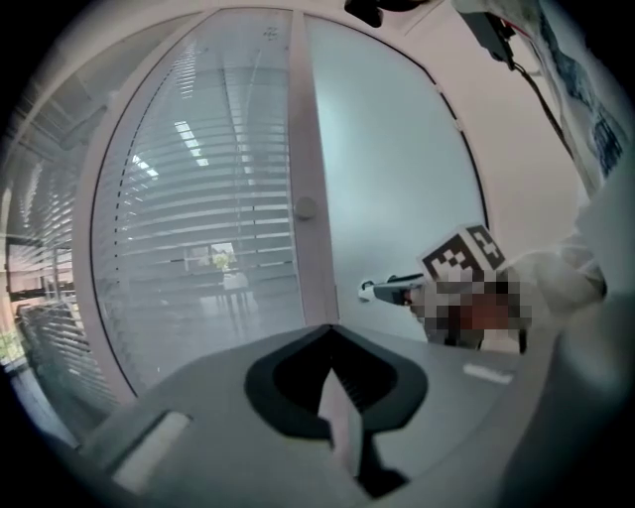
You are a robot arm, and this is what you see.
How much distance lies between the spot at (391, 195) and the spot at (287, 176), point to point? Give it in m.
About 0.202 meters.

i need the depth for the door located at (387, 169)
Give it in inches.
10.8 inches or so.

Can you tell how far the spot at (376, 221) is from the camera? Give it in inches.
Looks like 10.2 inches.

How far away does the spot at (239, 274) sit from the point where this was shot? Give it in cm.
I'd say 18.2 centimeters.

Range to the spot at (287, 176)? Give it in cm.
About 20.2 centimeters from the camera.

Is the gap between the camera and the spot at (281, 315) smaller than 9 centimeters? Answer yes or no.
no

